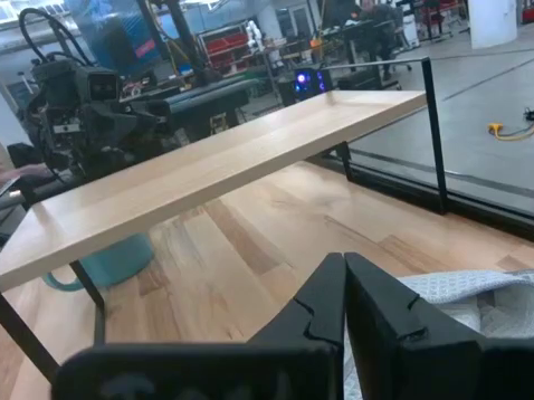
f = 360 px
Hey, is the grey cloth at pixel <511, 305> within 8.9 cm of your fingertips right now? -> No.
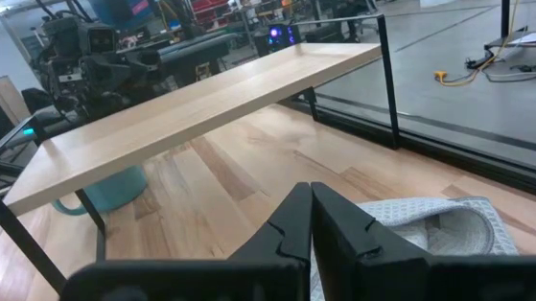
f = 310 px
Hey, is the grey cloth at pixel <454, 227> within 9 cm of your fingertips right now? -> No.
